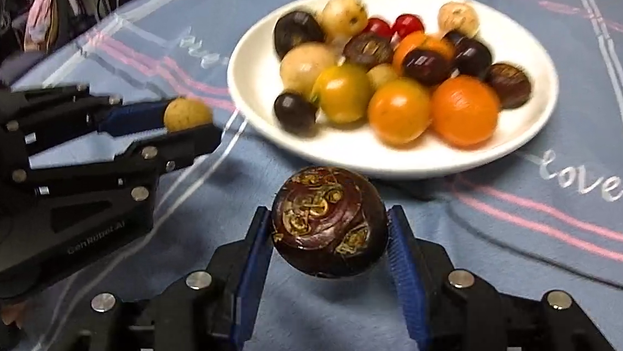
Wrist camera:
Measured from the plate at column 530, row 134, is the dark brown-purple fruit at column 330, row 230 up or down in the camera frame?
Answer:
Down
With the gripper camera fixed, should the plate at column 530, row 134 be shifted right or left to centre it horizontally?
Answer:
Left
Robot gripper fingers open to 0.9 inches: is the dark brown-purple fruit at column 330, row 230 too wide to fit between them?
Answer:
Yep
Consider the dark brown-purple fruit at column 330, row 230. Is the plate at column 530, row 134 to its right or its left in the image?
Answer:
Right
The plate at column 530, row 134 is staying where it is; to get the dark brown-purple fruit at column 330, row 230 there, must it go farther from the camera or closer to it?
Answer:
Farther
